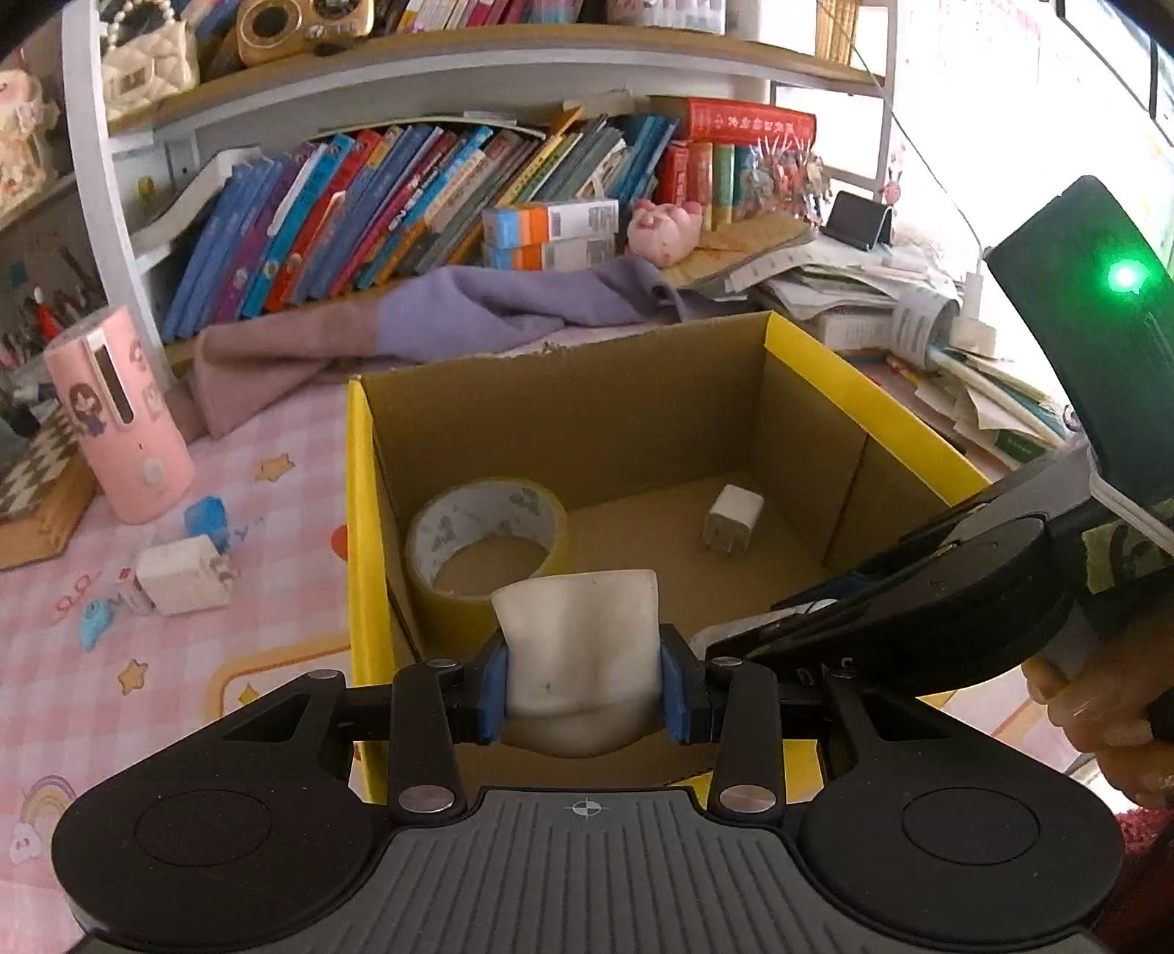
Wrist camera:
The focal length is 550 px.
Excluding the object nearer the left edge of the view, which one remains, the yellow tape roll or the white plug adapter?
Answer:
The white plug adapter.
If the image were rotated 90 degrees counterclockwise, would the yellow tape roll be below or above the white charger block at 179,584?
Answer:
Above.
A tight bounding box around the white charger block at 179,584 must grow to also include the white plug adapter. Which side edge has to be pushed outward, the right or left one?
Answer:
Right.
